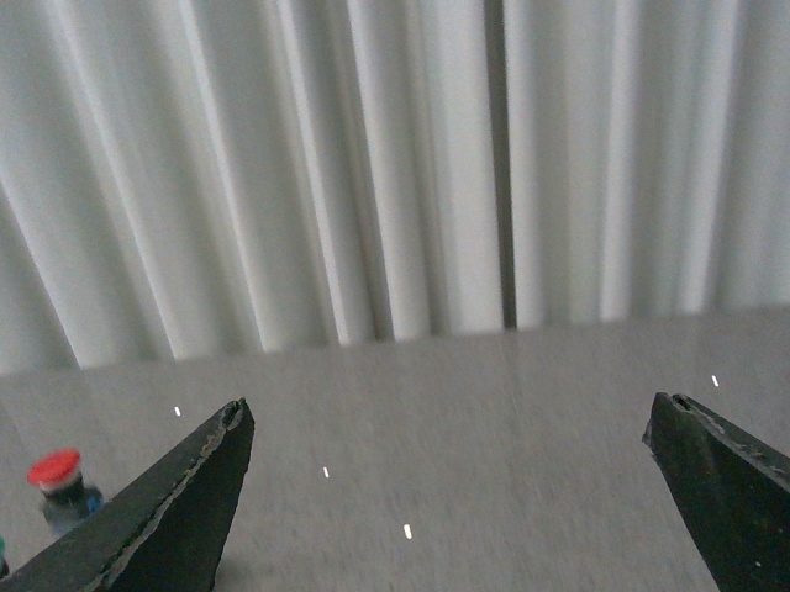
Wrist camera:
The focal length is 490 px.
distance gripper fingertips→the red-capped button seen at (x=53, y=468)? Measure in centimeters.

37.9

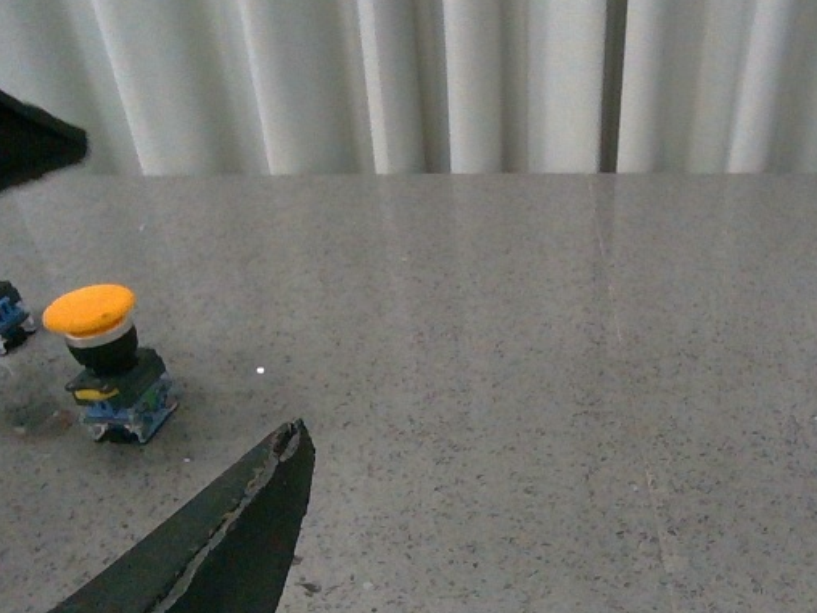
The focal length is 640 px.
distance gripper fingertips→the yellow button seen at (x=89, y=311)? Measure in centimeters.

28.6

